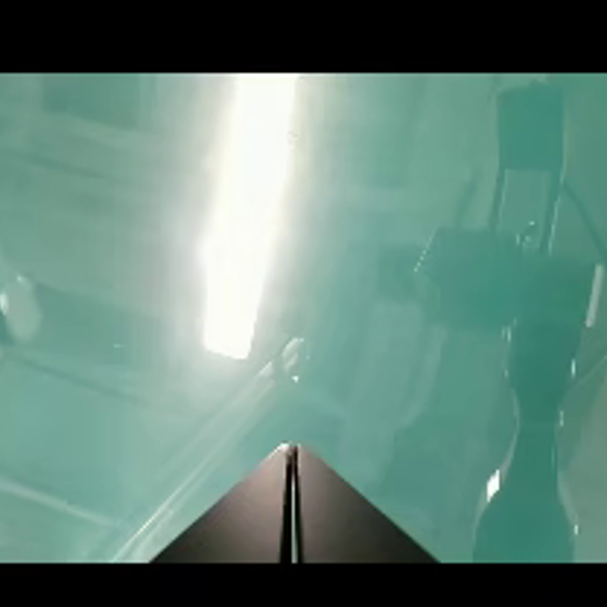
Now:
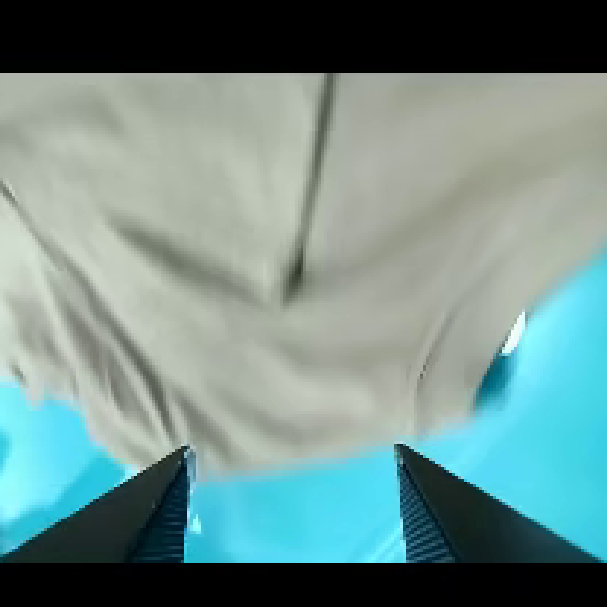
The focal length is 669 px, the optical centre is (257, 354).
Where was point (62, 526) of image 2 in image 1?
on the gripper
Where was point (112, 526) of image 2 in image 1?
on the gripper
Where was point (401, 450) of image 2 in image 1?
on the gripper
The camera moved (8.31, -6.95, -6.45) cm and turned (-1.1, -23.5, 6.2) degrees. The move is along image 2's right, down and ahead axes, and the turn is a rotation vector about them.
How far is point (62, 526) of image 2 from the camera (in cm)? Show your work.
Same point in image 1: it moves with the camera, so can't triangulate
Estimated depth ≈ 14.2 cm
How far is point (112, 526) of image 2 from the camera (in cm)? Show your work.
Same point in image 1: it moves with the camera, so can't triangulate
Estimated depth ≈ 14.1 cm
